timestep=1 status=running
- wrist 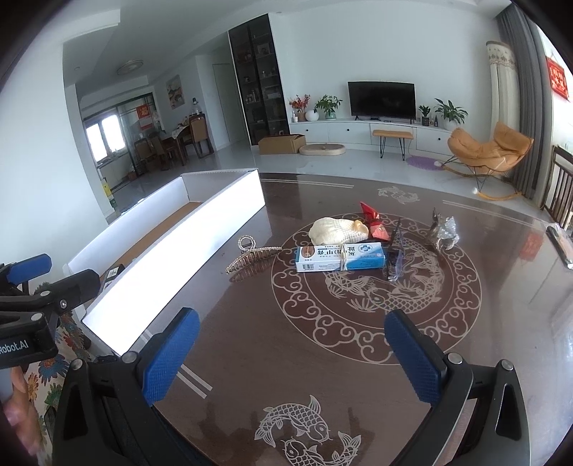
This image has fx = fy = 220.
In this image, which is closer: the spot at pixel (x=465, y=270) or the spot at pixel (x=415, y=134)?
spot at pixel (x=465, y=270)

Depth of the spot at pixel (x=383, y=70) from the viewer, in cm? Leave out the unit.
189.9

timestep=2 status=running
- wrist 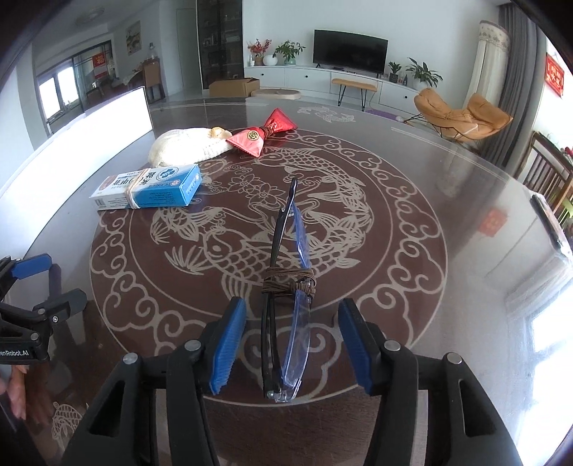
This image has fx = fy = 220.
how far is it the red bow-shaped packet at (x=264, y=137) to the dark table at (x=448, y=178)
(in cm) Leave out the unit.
25.2

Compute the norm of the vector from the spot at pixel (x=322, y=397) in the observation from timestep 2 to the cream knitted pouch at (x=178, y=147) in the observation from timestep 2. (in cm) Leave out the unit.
24.7

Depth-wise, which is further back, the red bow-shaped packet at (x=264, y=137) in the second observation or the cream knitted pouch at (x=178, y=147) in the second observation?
red bow-shaped packet

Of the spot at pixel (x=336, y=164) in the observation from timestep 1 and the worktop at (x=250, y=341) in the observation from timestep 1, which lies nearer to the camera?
worktop at (x=250, y=341) in the observation from timestep 1

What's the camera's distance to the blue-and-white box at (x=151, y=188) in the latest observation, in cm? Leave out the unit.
16.5

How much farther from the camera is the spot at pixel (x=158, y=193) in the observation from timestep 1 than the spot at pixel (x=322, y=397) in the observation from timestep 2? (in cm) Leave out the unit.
46.4

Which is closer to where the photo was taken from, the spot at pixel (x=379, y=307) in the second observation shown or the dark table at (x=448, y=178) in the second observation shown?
spot at pixel (x=379, y=307) in the second observation shown

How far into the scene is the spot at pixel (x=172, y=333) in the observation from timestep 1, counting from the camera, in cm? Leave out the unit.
8.1

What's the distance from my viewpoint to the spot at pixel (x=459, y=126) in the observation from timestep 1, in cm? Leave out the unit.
173.2

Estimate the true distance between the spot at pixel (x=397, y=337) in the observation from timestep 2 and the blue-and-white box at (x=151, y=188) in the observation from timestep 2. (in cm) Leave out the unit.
22.4

